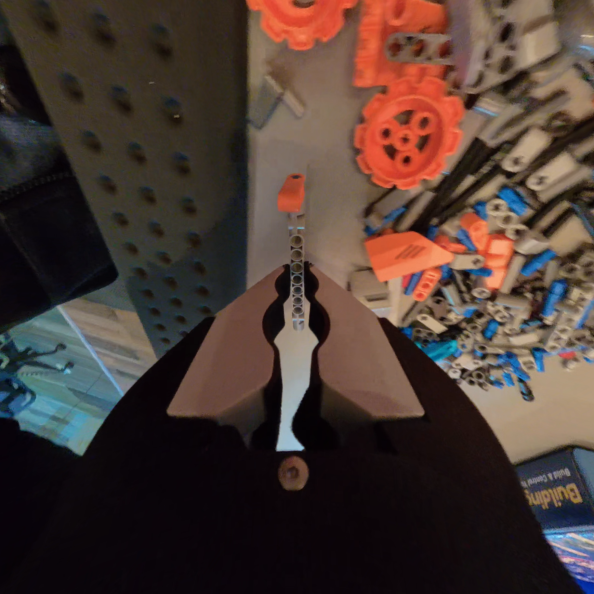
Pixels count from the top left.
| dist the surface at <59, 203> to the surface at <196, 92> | 13.0 centimeters |
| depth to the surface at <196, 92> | 10.6 centimeters |
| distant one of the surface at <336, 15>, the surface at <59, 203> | the surface at <59, 203> |
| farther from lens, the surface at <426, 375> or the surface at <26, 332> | the surface at <26, 332> |
